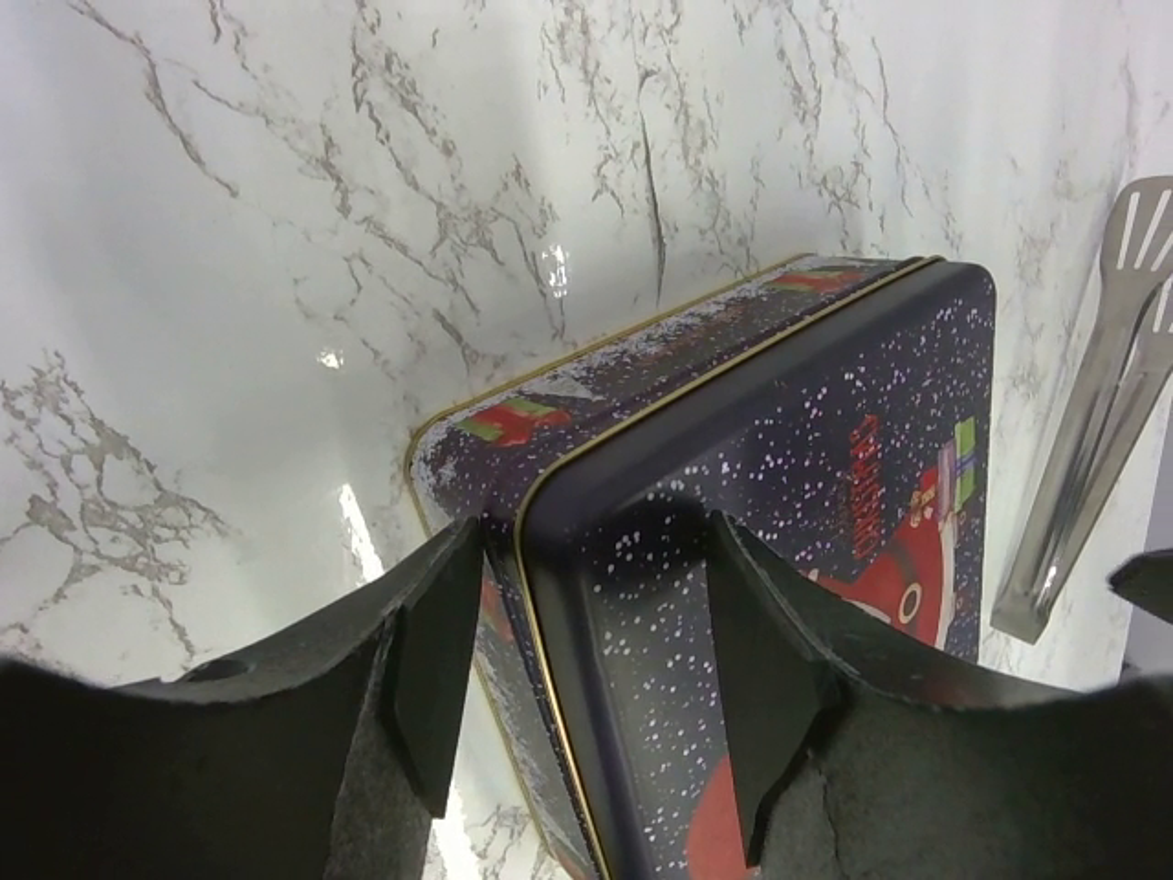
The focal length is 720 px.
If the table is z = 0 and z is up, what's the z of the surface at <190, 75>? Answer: Measured up from the table, the surface at <190, 75> is at 0.0 in.
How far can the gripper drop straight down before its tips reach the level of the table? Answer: The tool tip's height over the table is 2.2 in.
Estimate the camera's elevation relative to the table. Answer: The camera is 6.6 in above the table.
